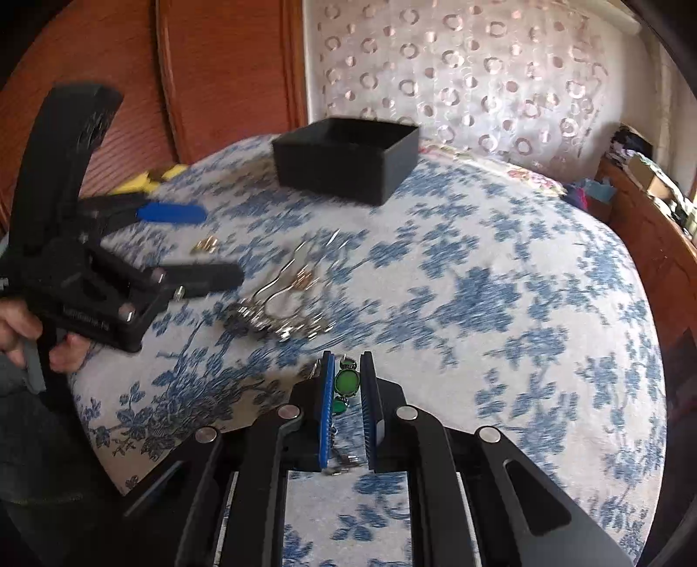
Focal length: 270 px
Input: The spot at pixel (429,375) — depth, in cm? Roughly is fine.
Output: 13 cm
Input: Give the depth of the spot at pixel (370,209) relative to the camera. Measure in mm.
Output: 240 mm
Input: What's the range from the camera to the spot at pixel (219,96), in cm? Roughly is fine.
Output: 77 cm
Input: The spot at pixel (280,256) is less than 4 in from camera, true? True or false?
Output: false
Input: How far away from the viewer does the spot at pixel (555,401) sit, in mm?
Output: 113 mm
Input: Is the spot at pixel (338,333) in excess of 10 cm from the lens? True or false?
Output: true
